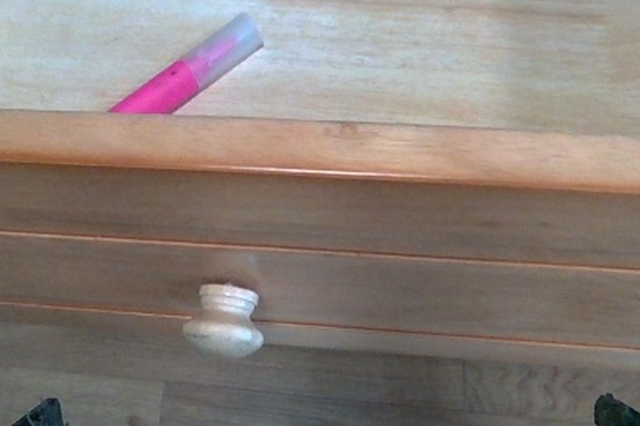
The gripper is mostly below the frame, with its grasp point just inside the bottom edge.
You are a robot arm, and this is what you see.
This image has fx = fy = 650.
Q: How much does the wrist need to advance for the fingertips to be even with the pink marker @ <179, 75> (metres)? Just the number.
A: 0.193
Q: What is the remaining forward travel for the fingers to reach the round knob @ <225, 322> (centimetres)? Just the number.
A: 8.3
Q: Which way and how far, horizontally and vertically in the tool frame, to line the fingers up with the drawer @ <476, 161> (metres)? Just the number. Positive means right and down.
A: 0.034, -0.024
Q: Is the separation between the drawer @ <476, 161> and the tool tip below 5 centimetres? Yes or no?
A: no
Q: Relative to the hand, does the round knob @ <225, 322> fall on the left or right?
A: left
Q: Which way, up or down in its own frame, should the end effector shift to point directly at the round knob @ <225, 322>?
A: down
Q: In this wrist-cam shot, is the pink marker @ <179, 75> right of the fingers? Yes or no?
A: no
